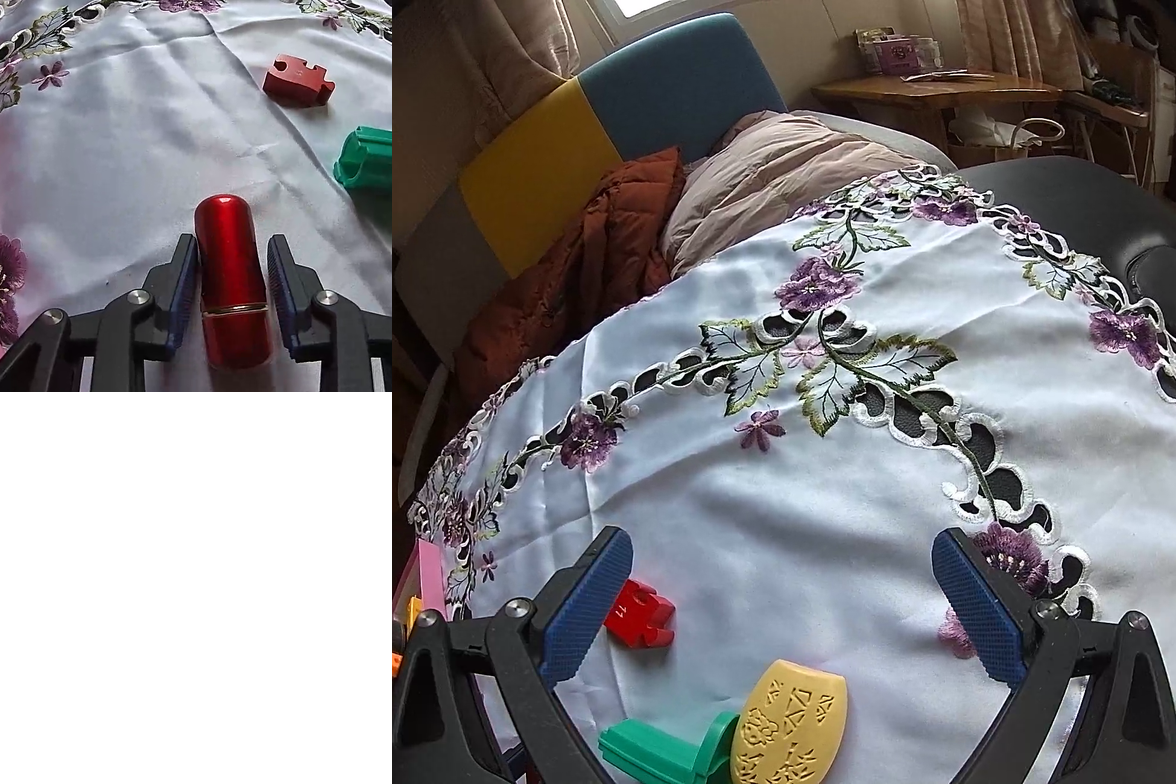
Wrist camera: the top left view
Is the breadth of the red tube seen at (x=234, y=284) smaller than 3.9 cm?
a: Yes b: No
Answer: a: Yes
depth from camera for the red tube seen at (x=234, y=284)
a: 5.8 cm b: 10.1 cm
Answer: b: 10.1 cm
